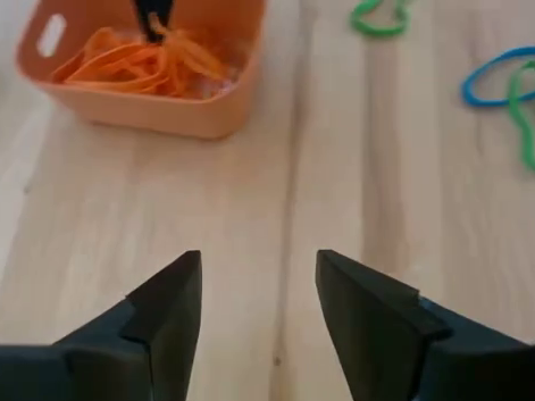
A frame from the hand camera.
if the gripper shifts left, is it moving away from the orange basket at (209, 118)?
A) Yes B) No
Answer: B
Would the fingertips end up short of the orange basket at (209, 118) if the gripper moved forward exactly 10 inches?
A) No B) Yes
Answer: A
